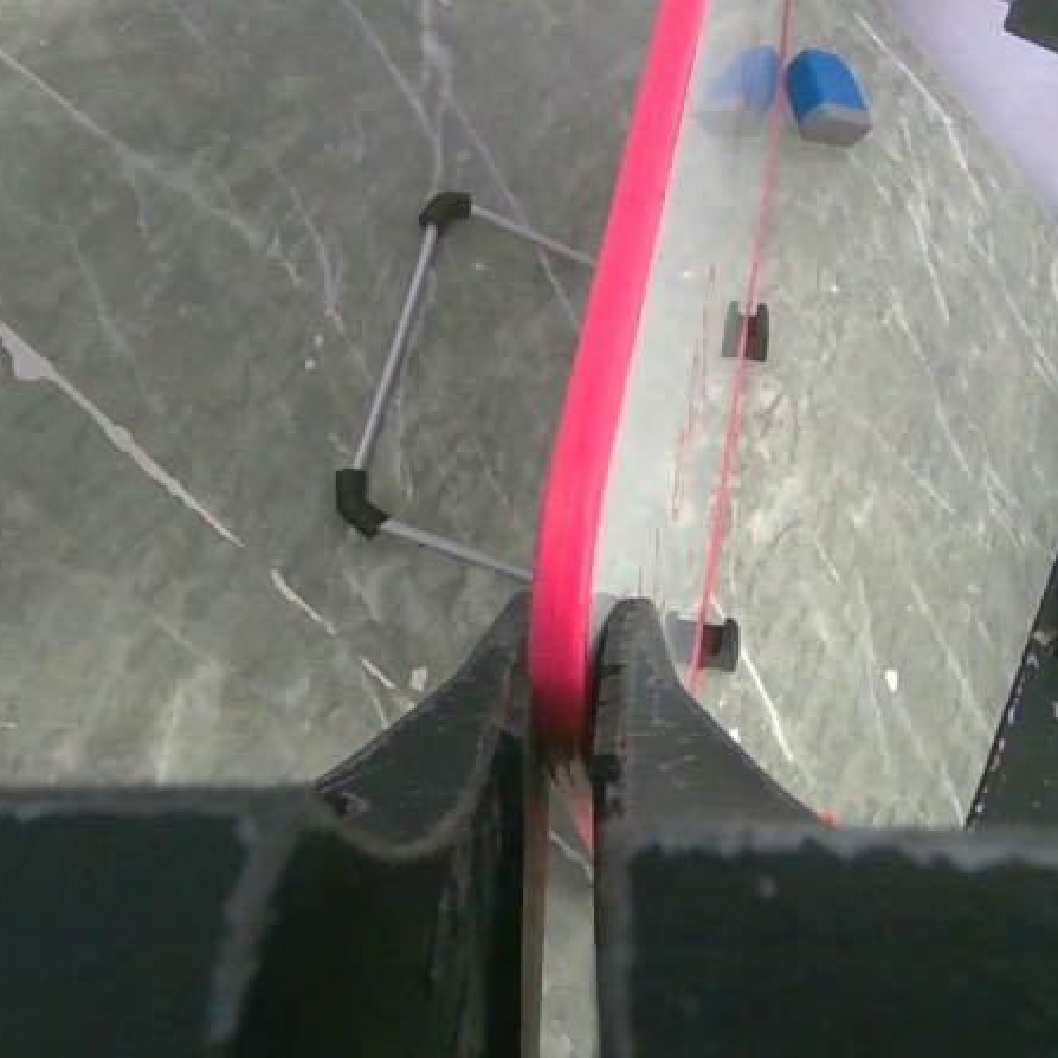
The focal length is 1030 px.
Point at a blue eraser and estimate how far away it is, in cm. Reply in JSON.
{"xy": [824, 98], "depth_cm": 58.0}
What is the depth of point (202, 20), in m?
0.384
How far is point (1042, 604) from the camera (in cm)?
58.1
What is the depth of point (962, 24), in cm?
71.7
